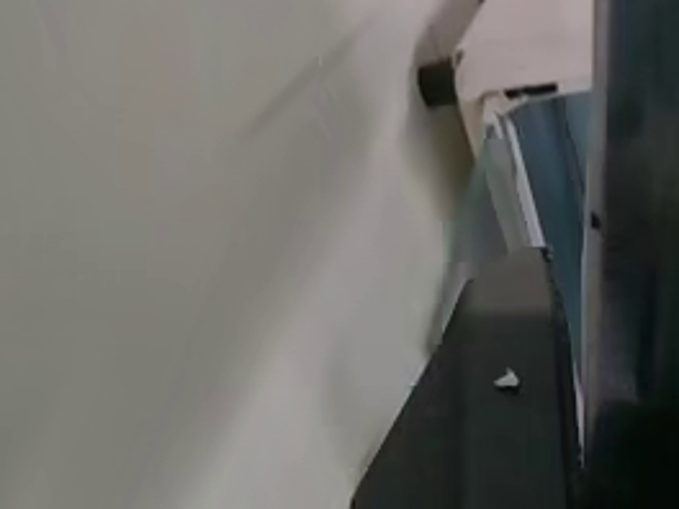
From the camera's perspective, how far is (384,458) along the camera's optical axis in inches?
2.89

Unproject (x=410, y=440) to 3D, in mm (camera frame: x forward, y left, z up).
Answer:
(74, -5, -13)

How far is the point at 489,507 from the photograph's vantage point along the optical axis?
0.217ft

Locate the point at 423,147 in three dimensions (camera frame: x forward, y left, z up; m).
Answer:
(0.385, -0.032, 0.041)

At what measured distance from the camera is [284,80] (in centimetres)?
27.6

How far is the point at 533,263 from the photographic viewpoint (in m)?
0.09

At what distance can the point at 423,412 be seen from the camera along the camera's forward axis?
0.249 feet

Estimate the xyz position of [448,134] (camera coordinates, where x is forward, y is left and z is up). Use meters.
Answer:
(0.419, -0.046, 0.050)

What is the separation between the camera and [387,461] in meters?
0.07

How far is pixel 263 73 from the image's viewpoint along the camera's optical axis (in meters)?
0.27

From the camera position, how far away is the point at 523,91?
360 mm

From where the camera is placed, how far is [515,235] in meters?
0.39
